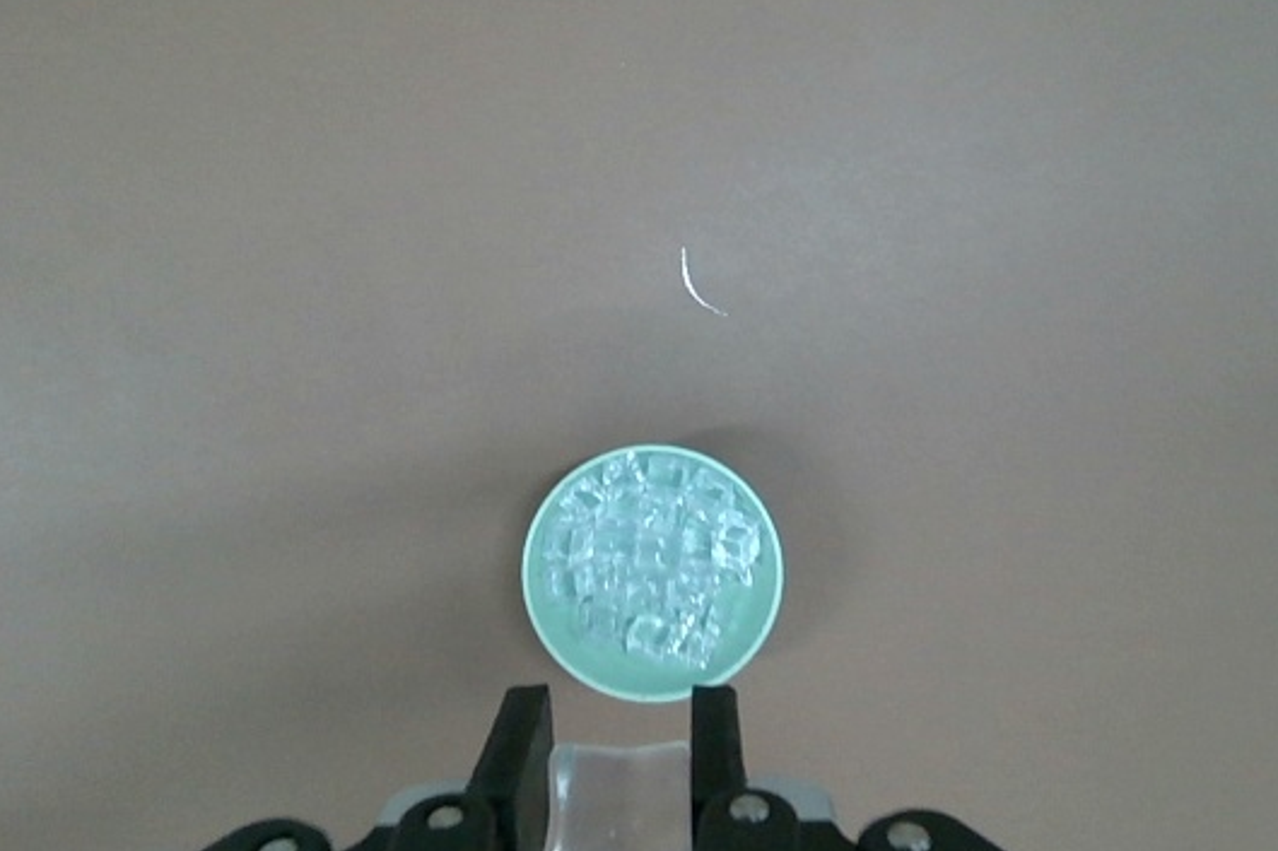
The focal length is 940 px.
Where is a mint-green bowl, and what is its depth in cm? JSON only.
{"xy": [623, 676], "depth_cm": 49.3}
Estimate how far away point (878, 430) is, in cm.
52.6
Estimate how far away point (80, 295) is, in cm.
52.4
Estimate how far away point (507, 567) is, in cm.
53.2
